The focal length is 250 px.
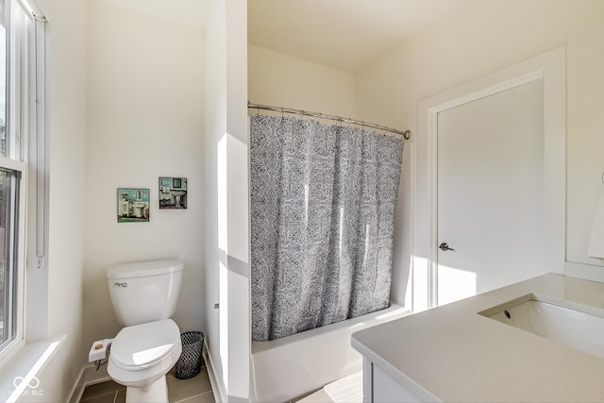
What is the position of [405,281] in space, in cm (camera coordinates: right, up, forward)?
(86, -67, 210)

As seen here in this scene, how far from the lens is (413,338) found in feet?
2.13

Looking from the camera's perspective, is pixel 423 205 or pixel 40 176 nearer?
pixel 40 176

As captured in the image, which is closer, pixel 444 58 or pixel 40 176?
pixel 40 176

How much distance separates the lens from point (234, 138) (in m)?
1.32

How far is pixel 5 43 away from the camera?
3.55 feet

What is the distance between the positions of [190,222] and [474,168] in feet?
6.99

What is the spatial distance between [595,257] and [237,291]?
1.68 meters

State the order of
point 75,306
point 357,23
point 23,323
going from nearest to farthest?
point 23,323, point 75,306, point 357,23

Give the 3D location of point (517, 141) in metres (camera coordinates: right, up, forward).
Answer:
(1.30, 0.36, 1.52)

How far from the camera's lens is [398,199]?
218 centimetres

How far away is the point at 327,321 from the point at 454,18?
2297 mm

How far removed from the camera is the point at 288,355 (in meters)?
1.52

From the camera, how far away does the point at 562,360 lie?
1.82ft

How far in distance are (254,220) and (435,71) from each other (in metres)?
1.72

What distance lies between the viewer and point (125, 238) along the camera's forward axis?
6.00 feet

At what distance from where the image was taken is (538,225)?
1.42m

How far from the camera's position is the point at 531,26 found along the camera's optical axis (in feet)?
4.58

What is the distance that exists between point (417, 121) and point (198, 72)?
1.82m

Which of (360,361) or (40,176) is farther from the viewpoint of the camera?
(360,361)

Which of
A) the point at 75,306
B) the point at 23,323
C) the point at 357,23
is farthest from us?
the point at 357,23

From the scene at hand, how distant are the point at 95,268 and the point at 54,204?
67cm

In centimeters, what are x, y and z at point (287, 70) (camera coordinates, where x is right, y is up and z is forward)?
(-14, 122, 235)
